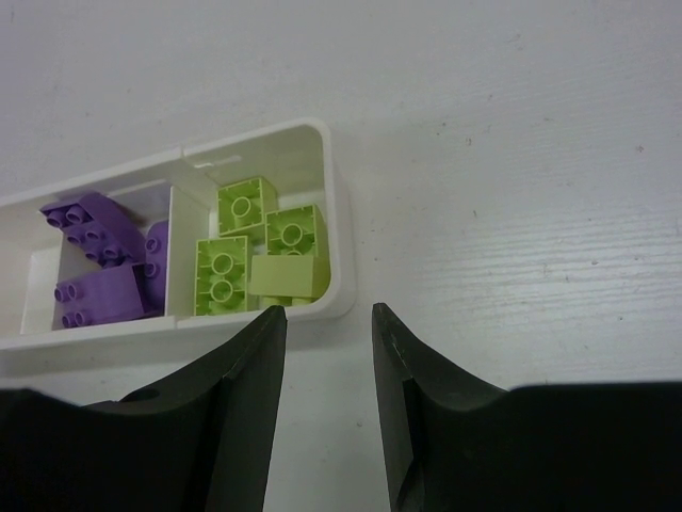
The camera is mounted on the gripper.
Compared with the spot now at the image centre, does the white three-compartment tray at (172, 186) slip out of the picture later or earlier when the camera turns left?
later
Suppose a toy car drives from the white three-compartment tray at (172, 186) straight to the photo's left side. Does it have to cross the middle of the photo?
no
